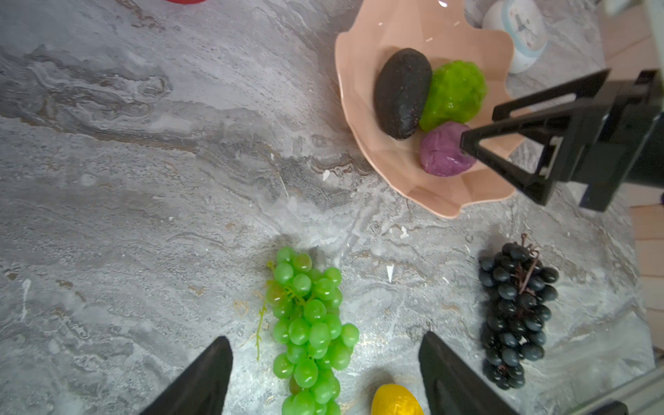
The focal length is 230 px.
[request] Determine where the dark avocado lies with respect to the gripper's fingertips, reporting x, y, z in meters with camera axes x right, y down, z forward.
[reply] (0.083, -0.184, 0.149)
